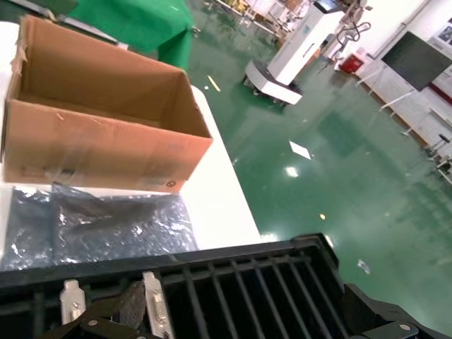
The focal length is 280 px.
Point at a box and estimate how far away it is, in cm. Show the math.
Location: (142, 132)
Endpoints: (7, 98), (199, 110)
Apparent size = √((199 − 7)² + (110 − 98)²) = 192 px
True size ≈ 31.6 cm
Distance from the camera = focal length × true size ÷ apparent size = 280 × 31.6 ÷ 192 = 46.1 cm
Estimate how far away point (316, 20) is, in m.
2.79
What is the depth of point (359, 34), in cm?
290.3
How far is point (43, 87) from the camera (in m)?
0.56
